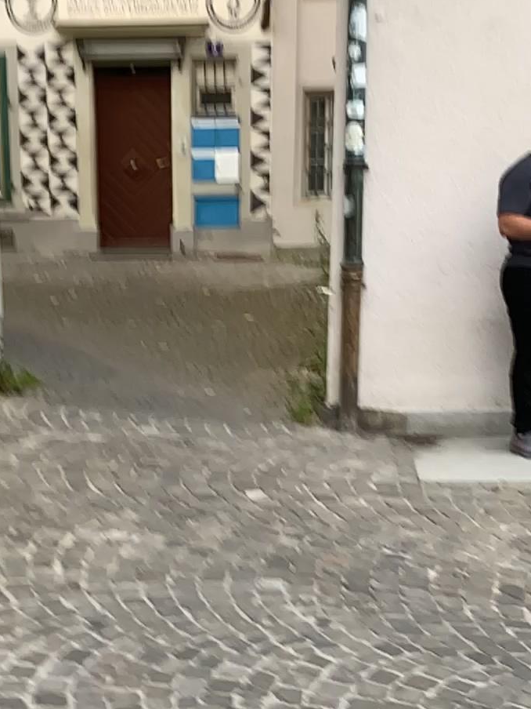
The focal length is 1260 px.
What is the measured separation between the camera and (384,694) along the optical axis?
3570mm

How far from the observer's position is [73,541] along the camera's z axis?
4.65 meters

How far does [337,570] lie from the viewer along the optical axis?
4570 millimetres

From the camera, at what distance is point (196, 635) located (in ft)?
12.6
